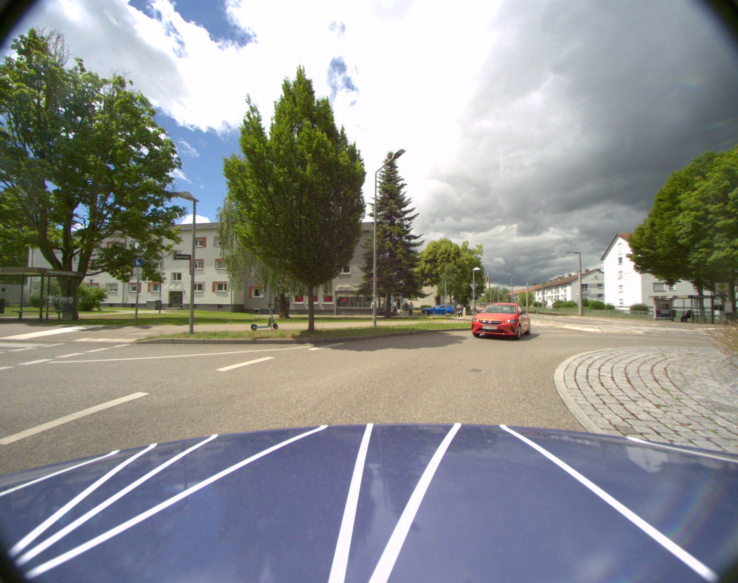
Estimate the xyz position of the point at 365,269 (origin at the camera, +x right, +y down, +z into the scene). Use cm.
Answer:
(-51, -240, 2453)

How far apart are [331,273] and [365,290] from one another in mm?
14436

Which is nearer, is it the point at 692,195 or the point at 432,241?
the point at 692,195

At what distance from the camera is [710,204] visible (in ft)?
59.4

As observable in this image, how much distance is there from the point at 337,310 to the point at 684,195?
31.2 m

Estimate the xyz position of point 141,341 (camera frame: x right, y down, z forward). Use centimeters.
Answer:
(-814, 168, 921)

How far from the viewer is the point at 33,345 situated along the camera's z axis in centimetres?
840

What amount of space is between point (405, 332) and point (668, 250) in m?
27.7

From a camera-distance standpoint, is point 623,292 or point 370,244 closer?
point 370,244

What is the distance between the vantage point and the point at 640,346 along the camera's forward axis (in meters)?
8.37

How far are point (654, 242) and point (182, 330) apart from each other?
36.6 meters

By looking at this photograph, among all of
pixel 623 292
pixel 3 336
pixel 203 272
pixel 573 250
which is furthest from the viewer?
pixel 623 292

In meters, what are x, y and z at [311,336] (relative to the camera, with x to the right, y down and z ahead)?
(-2.38, 1.67, 10.38)

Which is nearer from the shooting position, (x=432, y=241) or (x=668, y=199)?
(x=668, y=199)

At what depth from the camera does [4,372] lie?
5609 mm

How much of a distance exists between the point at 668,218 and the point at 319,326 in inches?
1193

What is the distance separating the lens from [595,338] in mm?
10235

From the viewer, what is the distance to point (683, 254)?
72.2ft

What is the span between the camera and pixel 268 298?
1260 inches

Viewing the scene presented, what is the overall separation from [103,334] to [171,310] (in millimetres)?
23612

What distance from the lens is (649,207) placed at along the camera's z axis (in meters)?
25.1

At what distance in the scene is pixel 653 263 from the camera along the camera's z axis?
24925 millimetres

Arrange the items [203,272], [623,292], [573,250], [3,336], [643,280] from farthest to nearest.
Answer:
[623,292] → [643,280] → [573,250] → [203,272] → [3,336]
